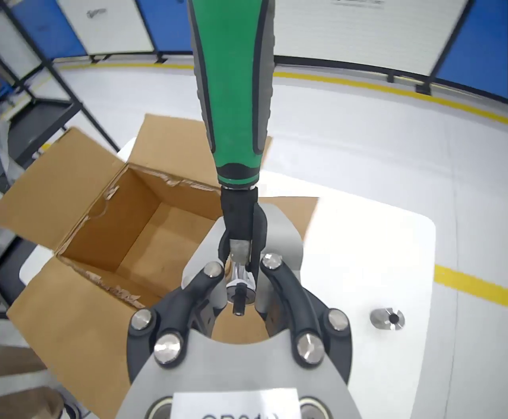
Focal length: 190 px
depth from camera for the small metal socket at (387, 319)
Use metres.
0.323 metres.
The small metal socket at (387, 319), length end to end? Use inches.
2.3 inches.
